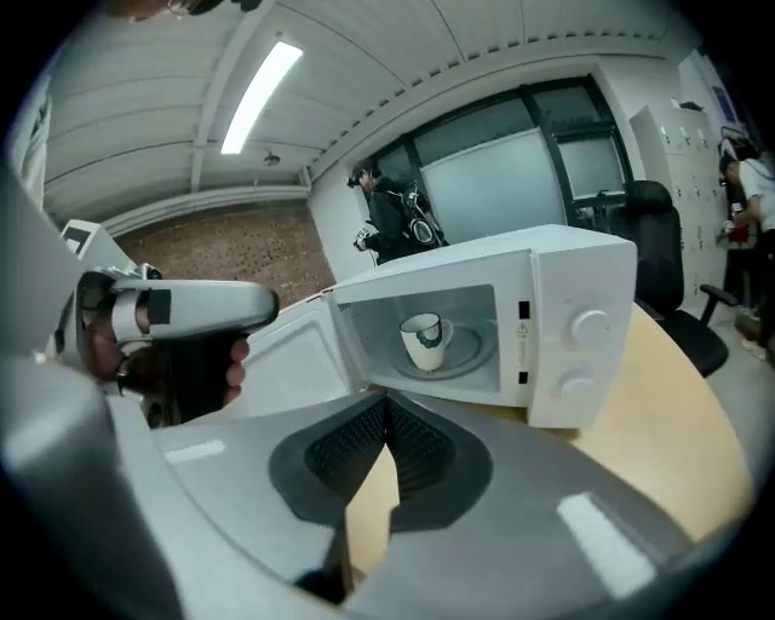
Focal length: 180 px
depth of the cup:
0.308 m
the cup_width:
0.089 m
